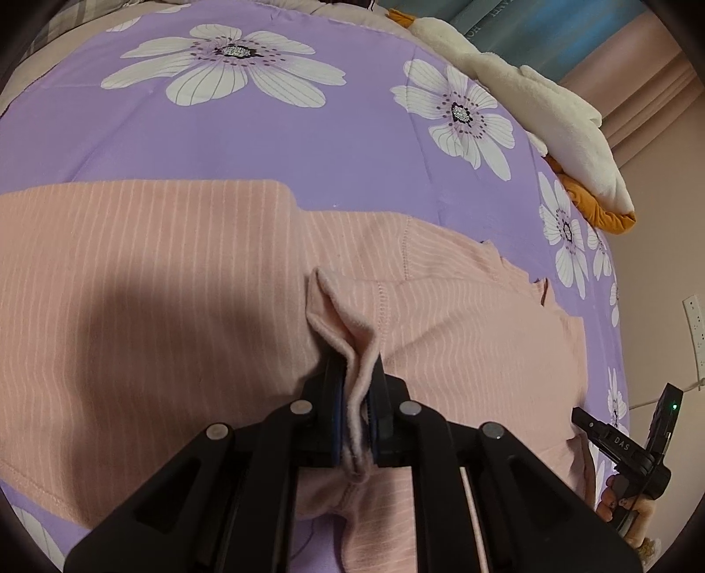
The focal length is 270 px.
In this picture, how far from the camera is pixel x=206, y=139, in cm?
around 12.0 cm

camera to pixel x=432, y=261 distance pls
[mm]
around 162 mm

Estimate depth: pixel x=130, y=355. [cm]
around 6.7 cm

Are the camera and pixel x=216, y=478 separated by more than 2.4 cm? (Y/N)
Y

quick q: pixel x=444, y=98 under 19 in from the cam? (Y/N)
Y

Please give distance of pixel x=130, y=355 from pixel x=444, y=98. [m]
around 0.451 m

